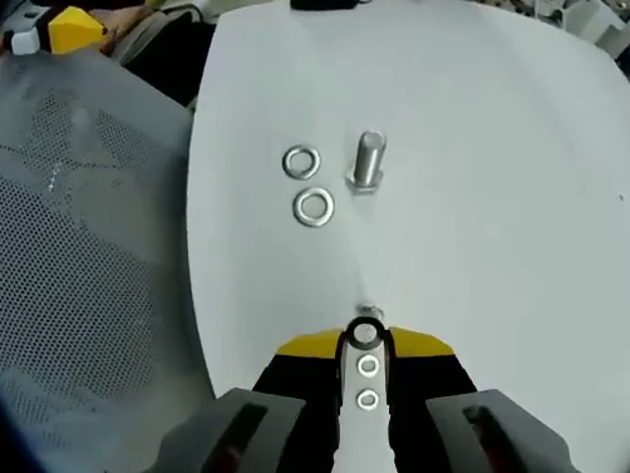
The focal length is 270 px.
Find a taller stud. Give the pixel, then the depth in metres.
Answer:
(368, 161), 0.188 metres

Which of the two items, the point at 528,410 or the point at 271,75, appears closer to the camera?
the point at 528,410

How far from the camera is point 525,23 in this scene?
31.2 centimetres

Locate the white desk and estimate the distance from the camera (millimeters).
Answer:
(498, 164), 234 millimeters

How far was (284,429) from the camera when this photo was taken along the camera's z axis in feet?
0.16

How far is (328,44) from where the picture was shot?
0.954ft

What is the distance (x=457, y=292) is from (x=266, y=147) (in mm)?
230

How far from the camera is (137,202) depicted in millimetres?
219

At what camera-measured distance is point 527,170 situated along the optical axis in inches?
9.05

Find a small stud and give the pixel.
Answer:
(370, 311)

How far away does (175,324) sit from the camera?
0.783 feet

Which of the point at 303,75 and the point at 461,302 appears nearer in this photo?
the point at 461,302

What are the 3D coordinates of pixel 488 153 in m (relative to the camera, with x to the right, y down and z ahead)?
(0.190, -0.090, 0.238)

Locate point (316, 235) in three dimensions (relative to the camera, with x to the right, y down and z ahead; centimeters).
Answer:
(0.2, -0.1, 23.1)

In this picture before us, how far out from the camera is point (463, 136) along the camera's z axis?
0.802 feet

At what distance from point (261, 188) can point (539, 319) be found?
31.2 centimetres

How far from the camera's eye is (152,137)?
0.770 feet

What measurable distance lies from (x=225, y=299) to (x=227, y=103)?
21.7cm

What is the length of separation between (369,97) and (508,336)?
0.29 metres

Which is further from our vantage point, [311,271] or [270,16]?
[270,16]
